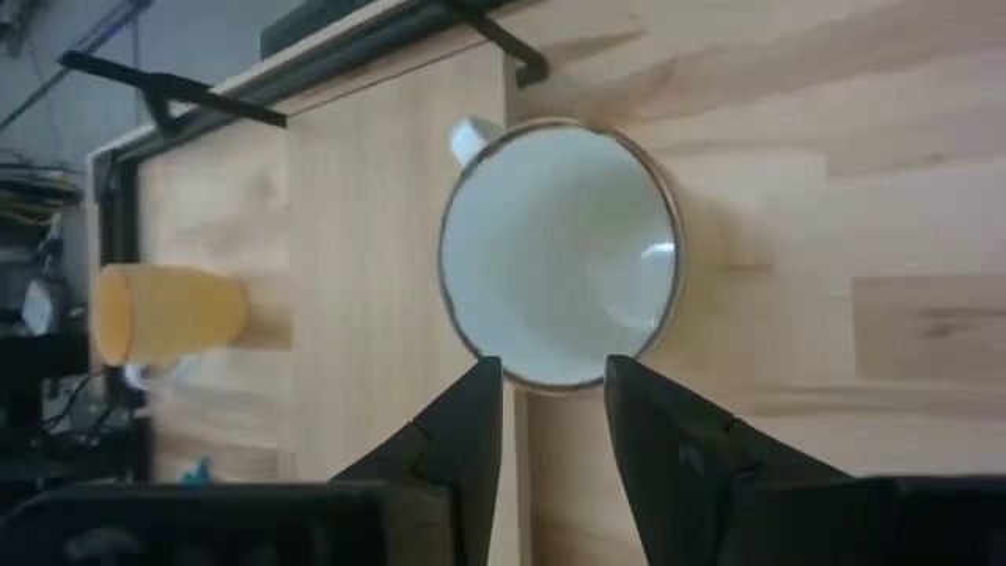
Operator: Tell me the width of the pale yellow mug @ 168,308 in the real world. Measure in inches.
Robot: 3.2 inches
